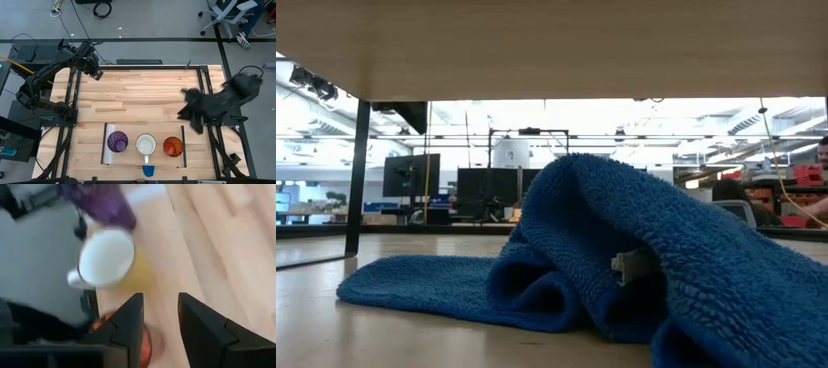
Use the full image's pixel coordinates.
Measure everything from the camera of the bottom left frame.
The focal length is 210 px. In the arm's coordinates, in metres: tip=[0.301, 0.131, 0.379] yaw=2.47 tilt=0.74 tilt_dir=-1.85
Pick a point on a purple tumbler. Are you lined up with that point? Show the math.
Purple tumbler: pixel (93, 188)
Where the gripper would land, going straight down: (209, 326)
Gap right in the picture ~ -0.140 m
Gap up in the picture ~ 0.198 m
Picture right, in the arm's axes = (cos(yaw), sin(yaw)) = (cos(2.47), sin(2.47)) = (-0.783, 0.622)
Picture up, in the arm's axes = (-sin(yaw), cos(yaw)) = (-0.622, -0.783)
Move = gap right * picture right + gap up * picture up = -0.140 * (-0.783, 0.622) + 0.198 * (-0.622, -0.783) = (-0.014, -0.242) m
Goal = tip + move = (0.301, 0.131) + (-0.014, -0.242) = (0.287, -0.111) m
Distance to move = sqrt((-0.014)**2 + (-0.242)**2) = 0.242 m
Lined up (within 0.02 m)? 0.242 >= 0.02, so no
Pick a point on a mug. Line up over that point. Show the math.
Mug: pixel (108, 260)
Where the gripper would land, going straight down: (209, 326)
Gap right in the picture ~ -0.113 m
Gap up in the picture ~ 0.081 m
Picture right, in the arm's axes = (cos(yaw), sin(yaw)) = (cos(2.47), sin(2.47)) = (-0.783, 0.622)
Picture up, in the arm's axes = (-sin(yaw), cos(yaw)) = (-0.622, -0.783)
Move = gap right * picture right + gap up * picture up = -0.113 * (-0.783, 0.622) + 0.081 * (-0.622, -0.783) = (0.038, -0.134) m
Goal = tip + move = (0.301, 0.131) + (0.038, -0.134) = (0.339, -0.003) m
Distance to move = sqrt(0.038**2 + (-0.134)**2) = 0.139 m
Lined up before moving (within 0.02 m)? 0.139 >= 0.02, so no
